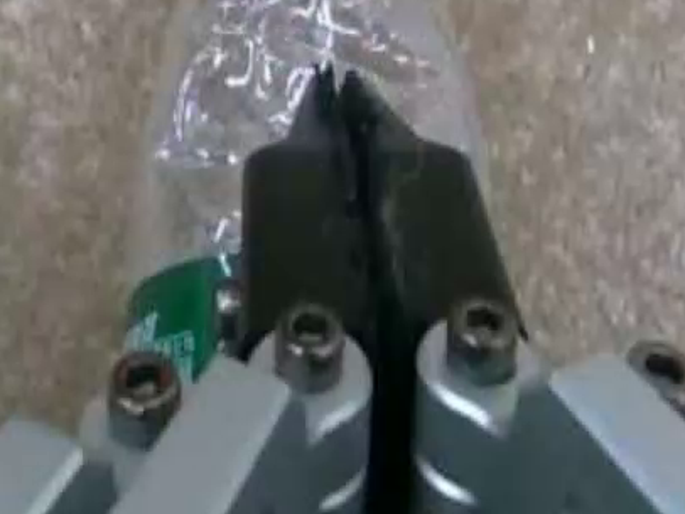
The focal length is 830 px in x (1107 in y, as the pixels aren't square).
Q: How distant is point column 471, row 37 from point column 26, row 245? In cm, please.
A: 10.8 cm
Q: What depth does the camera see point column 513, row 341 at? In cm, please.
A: 9.6 cm
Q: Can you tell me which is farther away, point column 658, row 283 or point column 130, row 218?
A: point column 658, row 283
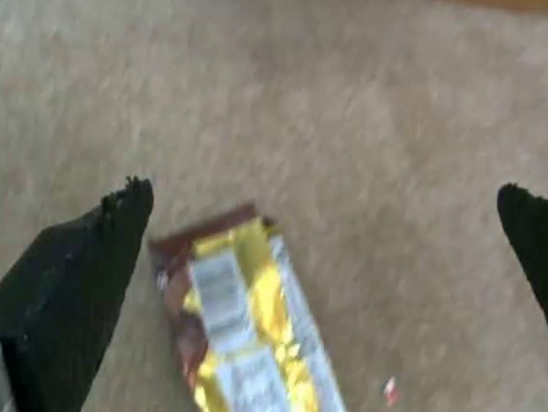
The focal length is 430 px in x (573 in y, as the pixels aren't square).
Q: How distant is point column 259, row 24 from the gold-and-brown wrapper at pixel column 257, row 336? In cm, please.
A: 19.7 cm
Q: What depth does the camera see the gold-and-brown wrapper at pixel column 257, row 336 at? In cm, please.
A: 20.5 cm
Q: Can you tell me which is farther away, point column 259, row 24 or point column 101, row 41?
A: point column 259, row 24
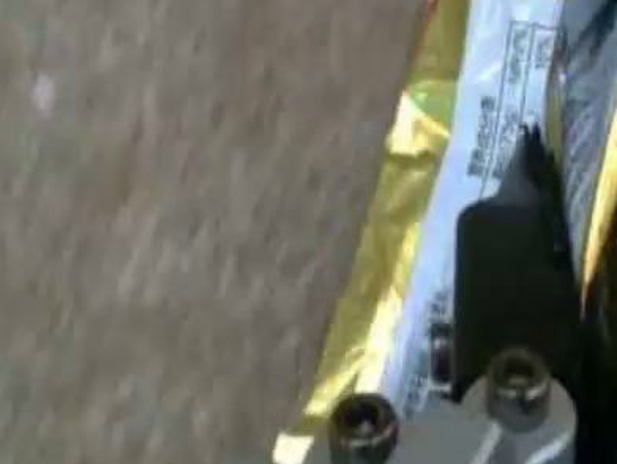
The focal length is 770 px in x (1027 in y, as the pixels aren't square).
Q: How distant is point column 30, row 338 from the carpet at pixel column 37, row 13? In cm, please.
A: 3.8 cm
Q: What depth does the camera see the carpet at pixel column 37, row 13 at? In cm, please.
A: 13.0 cm
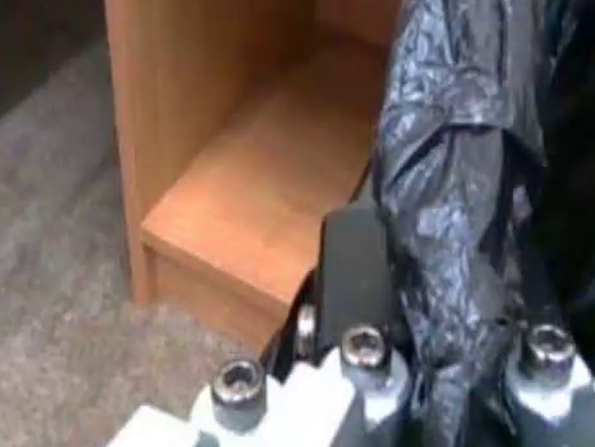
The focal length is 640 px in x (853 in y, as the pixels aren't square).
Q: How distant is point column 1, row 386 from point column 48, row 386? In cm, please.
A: 3.3 cm
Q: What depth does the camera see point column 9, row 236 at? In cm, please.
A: 58.5 cm
